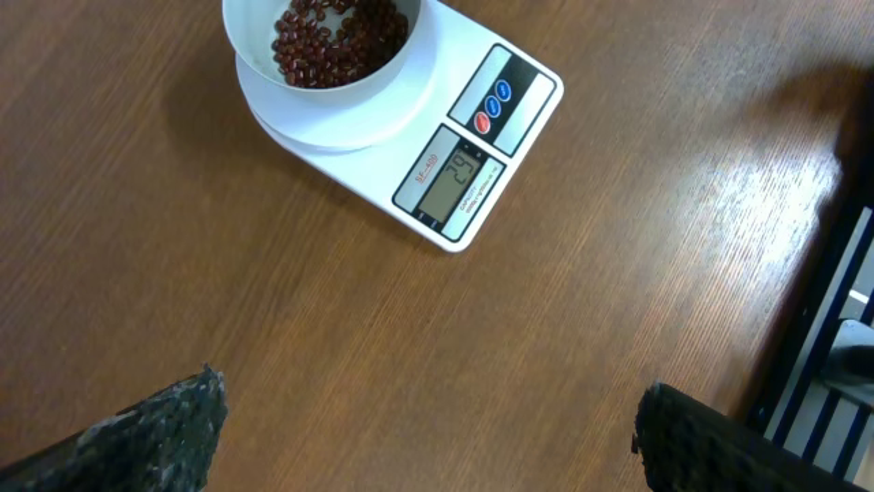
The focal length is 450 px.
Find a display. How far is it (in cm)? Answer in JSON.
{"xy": [462, 166], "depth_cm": 31.4}
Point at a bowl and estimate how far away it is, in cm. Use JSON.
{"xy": [241, 25], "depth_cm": 26.8}
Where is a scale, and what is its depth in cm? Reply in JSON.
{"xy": [424, 145], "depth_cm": 31.3}
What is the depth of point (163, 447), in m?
0.074
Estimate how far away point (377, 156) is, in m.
0.310
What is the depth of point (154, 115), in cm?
34.6
